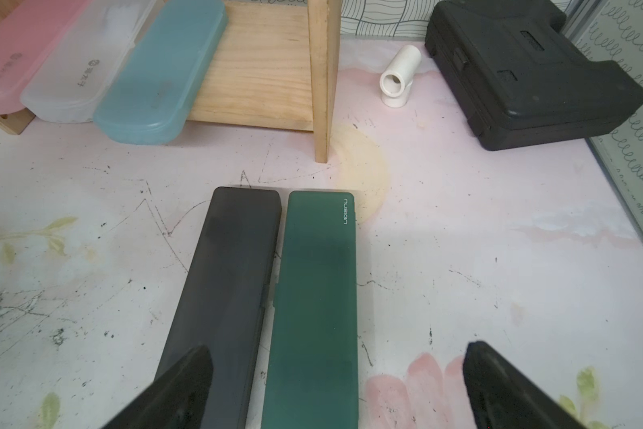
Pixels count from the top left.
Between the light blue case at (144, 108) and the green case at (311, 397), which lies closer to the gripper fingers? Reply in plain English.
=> The closer one is the green case.
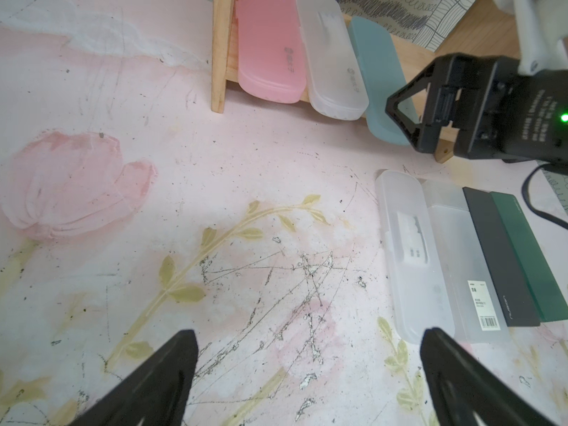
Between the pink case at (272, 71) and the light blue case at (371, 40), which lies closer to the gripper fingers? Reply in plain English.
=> The closer one is the pink case.
